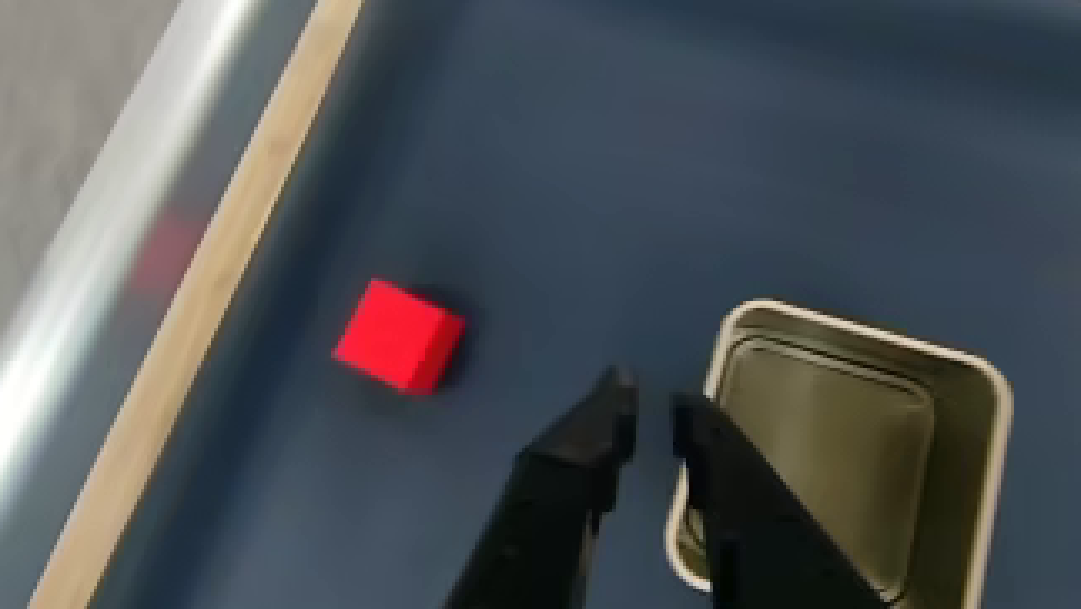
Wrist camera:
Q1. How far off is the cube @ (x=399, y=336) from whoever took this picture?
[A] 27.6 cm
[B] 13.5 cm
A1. [A] 27.6 cm

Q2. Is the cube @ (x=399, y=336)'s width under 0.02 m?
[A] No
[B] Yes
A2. [A] No

